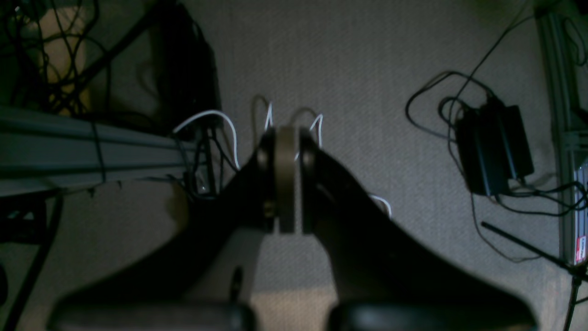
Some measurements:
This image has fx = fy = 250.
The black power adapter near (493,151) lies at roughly 70.7 centimetres from the camera.
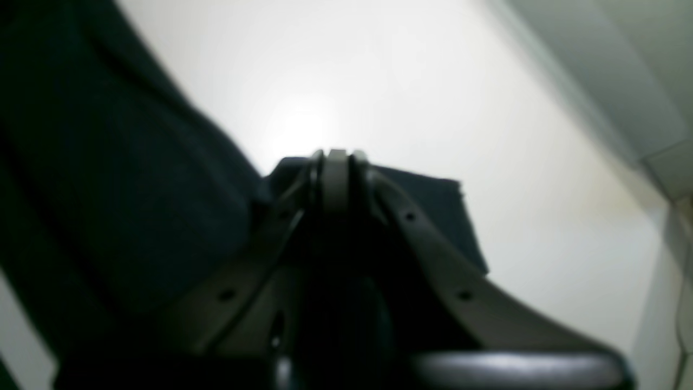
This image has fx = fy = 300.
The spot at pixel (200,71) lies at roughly 26.1 centimetres from the camera.
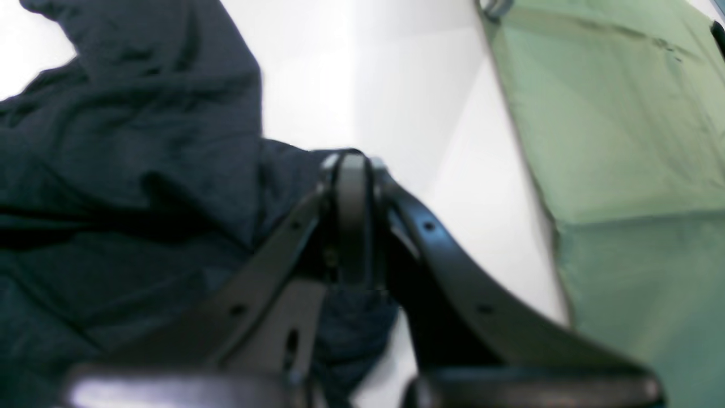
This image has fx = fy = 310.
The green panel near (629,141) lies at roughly 35.1 centimetres from the camera.
